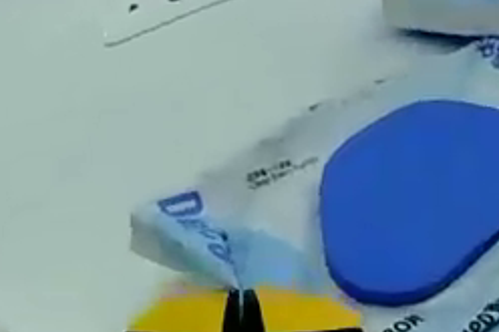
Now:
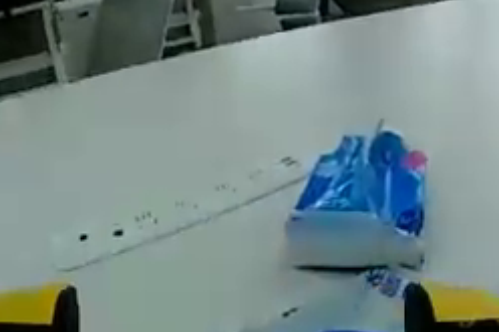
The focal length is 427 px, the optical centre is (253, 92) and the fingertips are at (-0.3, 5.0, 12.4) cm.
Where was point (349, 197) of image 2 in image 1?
out of view
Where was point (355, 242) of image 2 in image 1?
[466, 3]
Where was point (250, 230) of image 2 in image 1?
out of view
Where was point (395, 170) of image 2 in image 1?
out of view
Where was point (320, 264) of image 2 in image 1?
[422, 28]
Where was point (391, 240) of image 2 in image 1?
out of view
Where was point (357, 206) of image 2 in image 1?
out of view
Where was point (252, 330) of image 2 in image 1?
[335, 100]
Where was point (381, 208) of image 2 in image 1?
out of view
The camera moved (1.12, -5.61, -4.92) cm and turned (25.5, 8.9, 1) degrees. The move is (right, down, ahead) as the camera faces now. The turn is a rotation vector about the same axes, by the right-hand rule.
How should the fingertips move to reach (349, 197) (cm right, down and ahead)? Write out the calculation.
In image 1: out of view, so can't triangulate
Estimated depth ≈ 28.5 cm
Right of the camera ≈ 6.7 cm
Down from the camera ≈ 7.3 cm
Offset = (right, down, depth) - fingertips = (6.7, 7.3, 28.5) - (-0.3, 5.0, 12.4) = (7.0, 2.3, 16.1) cm
Would the fingertips close on that exact spot? no
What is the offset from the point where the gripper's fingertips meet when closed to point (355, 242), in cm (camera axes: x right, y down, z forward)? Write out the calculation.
In image 1: (466, 3)
Lens distortion: too large to triangulate
Estimated depth ≈ 28.1 cm
Right of the camera ≈ 7.1 cm
Down from the camera ≈ 10.5 cm
Offset = (right, down, depth) - fingertips = (7.1, 10.5, 28.1) - (-0.3, 5.0, 12.4) = (7.4, 5.5, 15.7) cm
Would the fingertips close on that exact spot? no
